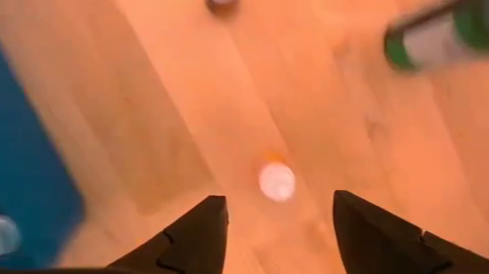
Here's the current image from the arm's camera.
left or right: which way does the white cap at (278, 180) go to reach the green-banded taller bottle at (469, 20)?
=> right
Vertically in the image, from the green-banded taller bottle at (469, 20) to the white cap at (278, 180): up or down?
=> down
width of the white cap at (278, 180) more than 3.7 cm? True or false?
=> false
